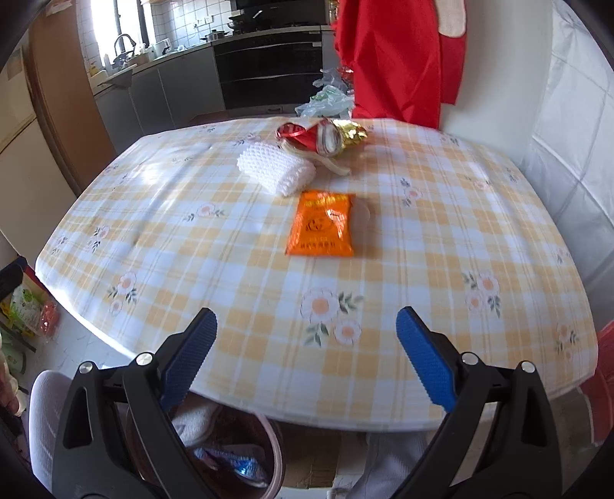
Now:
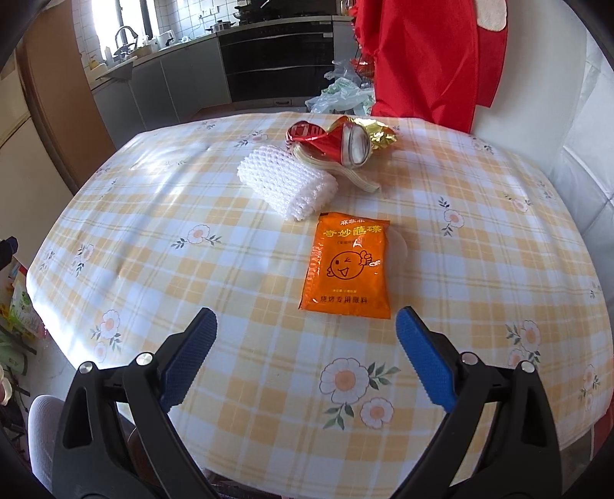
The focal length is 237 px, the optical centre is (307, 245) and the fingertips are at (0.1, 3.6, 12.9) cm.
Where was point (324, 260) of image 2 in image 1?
[304, 221]
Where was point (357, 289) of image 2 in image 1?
[328, 237]
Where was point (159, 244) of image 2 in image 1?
[172, 219]
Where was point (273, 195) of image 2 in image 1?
[265, 178]
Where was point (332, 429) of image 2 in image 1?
[311, 346]
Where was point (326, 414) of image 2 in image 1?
[306, 333]
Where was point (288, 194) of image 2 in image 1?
[277, 176]
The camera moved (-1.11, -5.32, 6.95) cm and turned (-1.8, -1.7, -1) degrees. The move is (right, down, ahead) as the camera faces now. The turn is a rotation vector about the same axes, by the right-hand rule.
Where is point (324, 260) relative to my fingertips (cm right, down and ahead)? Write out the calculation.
Same point in image 1: (304, 221)
Lens distortion: small
Corrected for the turn = (304, 221) rotated by (1.8, 1.7, 1) degrees = (312, 213)
Shift in y = 213 - 260 = -47 px
Pixels from centre = 213 - 245 = -32 px
Depth = (focal length * move down - pixels from centre * move ahead) / shift = (237 * (-5.32) - (-32) * 6.95) / (-47) = (-1260.84 - (-222.4)) / (-47) = -1038.44 / (-47) = 22.1 cm
Right of the camera = (x - centre x) * depth / focal length = (324 - 307) * 22.1 / 237 = 1.6 cm
Down from the camera = (y - centre y) * depth / focal length = (260 - 245) * 22.1 / 237 = 1.4 cm
From the fingertips = (right, down, depth) - fingertips = (1.6, 1.4, 22.1) - (0.1, 3.6, 12.9) = (1.5, -2.2, 9.2) cm
Between the fingers? no
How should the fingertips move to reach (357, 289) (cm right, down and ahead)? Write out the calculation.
Same point in image 1: (328, 237)
Lens distortion: small
Corrected for the turn = (328, 237) rotated by (1.8, 1.7, 1) degrees = (335, 230)
Shift in y = 230 - 289 = -59 px
Pixels from centre = 230 - 245 = -15 px
Depth = (focal length * move down - pixels from centre * move ahead) / shift = (237 * (-5.32) - (-15) * 6.95) / (-59) = (-1260.84 - (-104.25)) / (-59) = -1156.59 / (-59) = 19.6 cm
Right of the camera = (x - centre x) * depth / focal length = (357 - 307) * 19.6 / 237 = 4.1 cm
Down from the camera = (y - centre y) * depth / focal length = (289 - 245) * 19.6 / 237 = 3.6 cm
From the fingertips = (right, down, depth) - fingertips = (4.1, 3.6, 19.6) - (0.1, 3.6, 12.9) = (4.0, 0.0, 6.7) cm
Between the fingers? no
